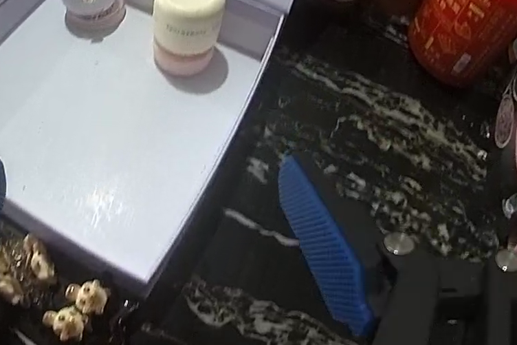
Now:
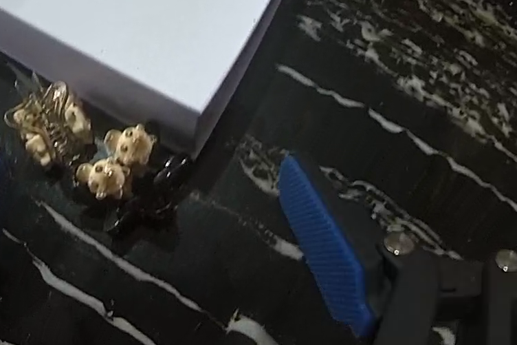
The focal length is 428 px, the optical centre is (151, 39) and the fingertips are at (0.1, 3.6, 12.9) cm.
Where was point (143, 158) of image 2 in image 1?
[99, 309]
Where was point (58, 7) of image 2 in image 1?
[20, 157]
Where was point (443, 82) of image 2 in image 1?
[384, 212]
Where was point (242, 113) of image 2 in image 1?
[189, 257]
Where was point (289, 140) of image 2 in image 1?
[231, 280]
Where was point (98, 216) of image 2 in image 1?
[63, 344]
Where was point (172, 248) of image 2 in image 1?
out of view
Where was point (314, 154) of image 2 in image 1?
[253, 291]
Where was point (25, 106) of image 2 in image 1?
out of view
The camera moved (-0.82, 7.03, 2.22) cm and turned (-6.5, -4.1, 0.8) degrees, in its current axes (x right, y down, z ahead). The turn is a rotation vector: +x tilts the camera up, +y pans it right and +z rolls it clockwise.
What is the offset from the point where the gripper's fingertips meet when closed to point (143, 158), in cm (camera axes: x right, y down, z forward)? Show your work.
Same point in image 1: (99, 309)
Lens distortion: too large to triangulate
Depth by eye ≈ 19.8 cm
Right of the camera ≈ -0.4 cm
Down from the camera ≈ 5.7 cm
From the fingertips = (right, down, depth) - fingertips = (-0.4, 5.7, 19.8) - (0.1, 3.6, 12.9) = (-0.5, 2.1, 6.9) cm
Between the fingers? no
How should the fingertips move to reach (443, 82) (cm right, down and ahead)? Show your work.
Same point in image 1: (384, 212)
Lens distortion: too large to triangulate
Depth by eye ≈ 25.4 cm
Right of the camera ≈ 21.0 cm
Down from the camera ≈ 3.1 cm
From the fingertips = (right, down, depth) - fingertips = (21.0, 3.1, 25.4) - (0.1, 3.6, 12.9) = (20.9, -0.5, 12.5) cm
Between the fingers? no
